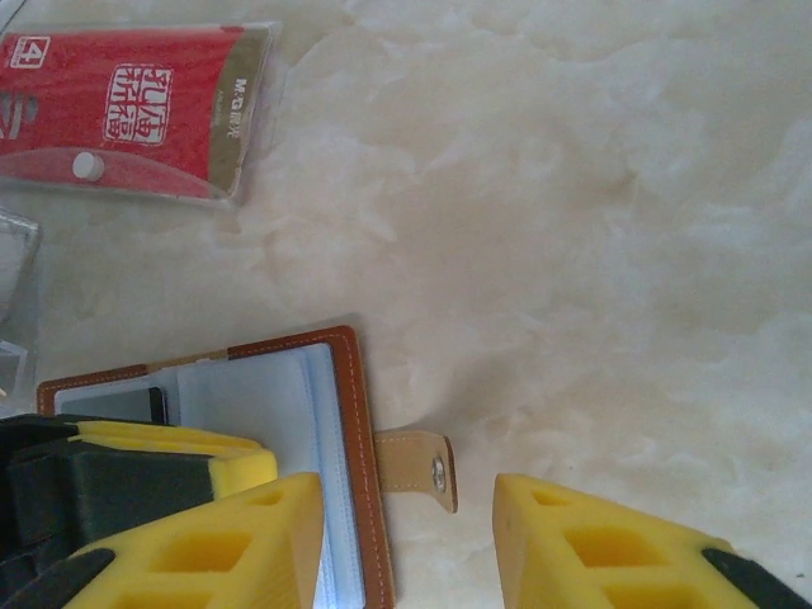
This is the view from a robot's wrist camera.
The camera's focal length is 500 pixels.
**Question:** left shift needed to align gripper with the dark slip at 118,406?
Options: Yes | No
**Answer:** Yes

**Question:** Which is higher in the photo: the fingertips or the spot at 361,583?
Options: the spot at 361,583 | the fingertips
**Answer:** the fingertips

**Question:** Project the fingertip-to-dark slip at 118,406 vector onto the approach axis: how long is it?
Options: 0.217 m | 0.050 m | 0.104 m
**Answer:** 0.104 m

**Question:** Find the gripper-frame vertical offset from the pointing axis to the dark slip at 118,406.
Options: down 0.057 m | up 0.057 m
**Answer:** down 0.057 m

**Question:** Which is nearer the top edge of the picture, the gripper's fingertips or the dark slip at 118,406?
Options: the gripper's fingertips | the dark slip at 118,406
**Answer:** the dark slip at 118,406

